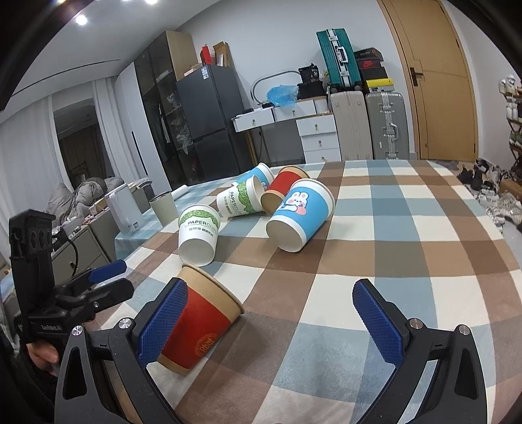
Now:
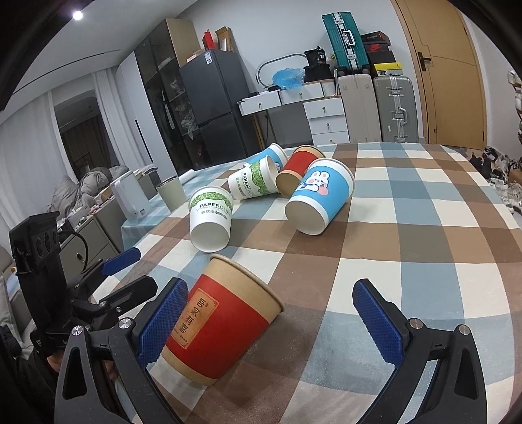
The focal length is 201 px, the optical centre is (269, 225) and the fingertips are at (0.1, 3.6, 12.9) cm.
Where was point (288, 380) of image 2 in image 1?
[261, 384]
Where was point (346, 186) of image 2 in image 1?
[325, 206]
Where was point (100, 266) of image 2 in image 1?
[88, 273]
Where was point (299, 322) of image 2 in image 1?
[273, 331]
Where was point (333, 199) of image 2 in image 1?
[311, 218]
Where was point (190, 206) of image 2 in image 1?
[180, 222]
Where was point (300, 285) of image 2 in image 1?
[277, 299]
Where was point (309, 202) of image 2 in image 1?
[287, 221]
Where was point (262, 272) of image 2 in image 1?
[242, 286]
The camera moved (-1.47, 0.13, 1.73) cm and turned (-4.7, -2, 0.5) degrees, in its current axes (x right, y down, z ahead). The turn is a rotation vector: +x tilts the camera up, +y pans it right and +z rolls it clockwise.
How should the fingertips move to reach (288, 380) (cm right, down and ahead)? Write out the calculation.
Match in image 1: (261, 384)
Lens distortion: too large to triangulate
Depth ≈ 11.6 cm
Right of the camera ≈ 1.4 cm
Down from the camera ≈ 11.6 cm
Offset = (right, down, depth) - fingertips = (1.4, 11.6, 11.6) - (0.1, 3.6, 12.9) = (1.3, 8.0, -1.3) cm
Between the fingers? no
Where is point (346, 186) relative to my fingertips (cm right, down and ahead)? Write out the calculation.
Match in image 1: (325, 206)
Lens distortion: too large to triangulate
Depth ≈ 24.7 cm
Right of the camera ≈ 10.2 cm
Down from the camera ≈ -5.0 cm
Offset = (right, down, depth) - fingertips = (10.2, -5.0, 24.7) - (0.1, 3.6, 12.9) = (10.1, -8.6, 11.8) cm
Between the fingers? no
